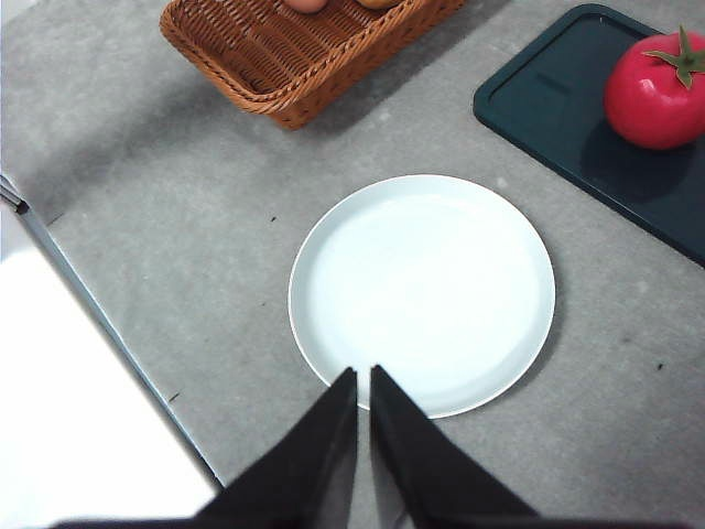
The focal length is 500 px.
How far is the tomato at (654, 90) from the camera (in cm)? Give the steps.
True size: about 7.7 cm
Endpoints: (654, 35), (654, 149)
Size in the image = 149 - 35 = 114 px
Depth = focal length * true size / size in the image = 500 * 7.7 / 114 = 33.8 cm
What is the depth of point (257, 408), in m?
0.351
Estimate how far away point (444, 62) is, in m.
0.461
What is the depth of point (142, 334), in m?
0.394
